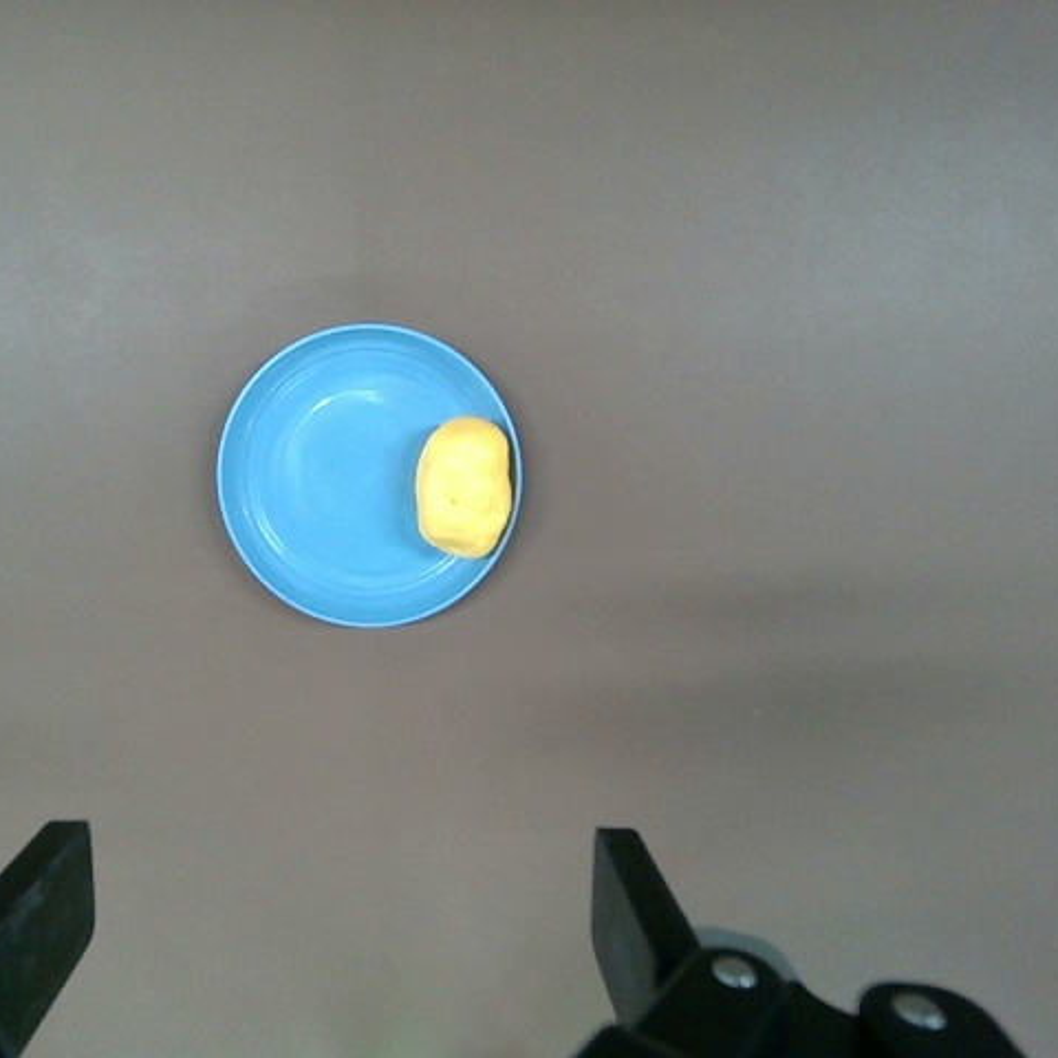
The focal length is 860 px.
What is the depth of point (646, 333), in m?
0.57
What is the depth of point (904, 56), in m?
0.54
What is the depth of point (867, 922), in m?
0.63
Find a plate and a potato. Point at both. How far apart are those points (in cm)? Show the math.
Plate: at (327, 472), depth ≈ 57.9 cm
Potato: at (468, 486), depth ≈ 53.2 cm
Difference in the image plane ≈ 9.3 cm
Depth difference = 57.9 - 53.2 = 4.7 cm
Straight-line distance = sqrt(difference in the image plane^2 + depth difference^2) = sqrt(9.3^2 + 4.7^2) = 10.4 cm
